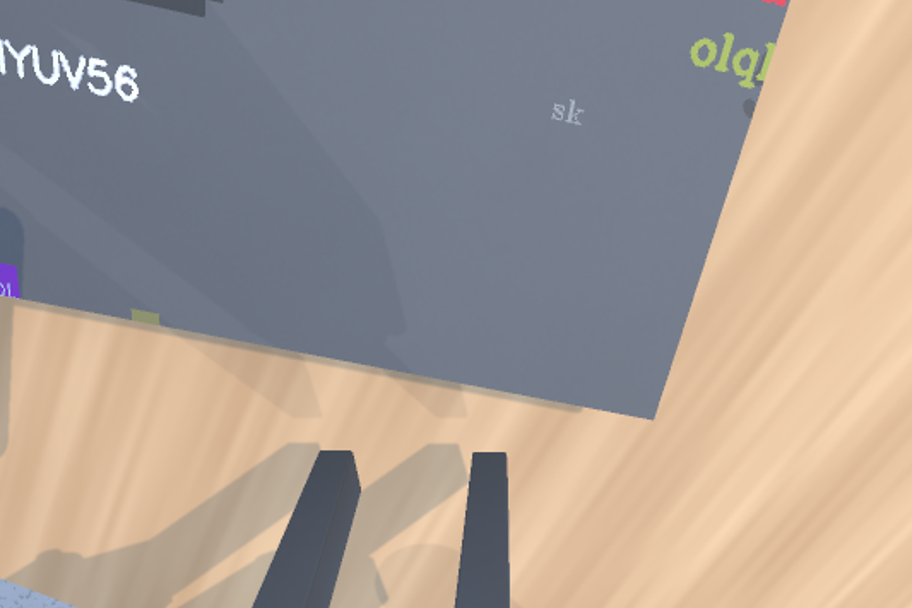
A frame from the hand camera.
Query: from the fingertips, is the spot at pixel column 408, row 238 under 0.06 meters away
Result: yes
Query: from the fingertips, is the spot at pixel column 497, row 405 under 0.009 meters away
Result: no
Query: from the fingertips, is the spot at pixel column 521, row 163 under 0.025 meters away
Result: no
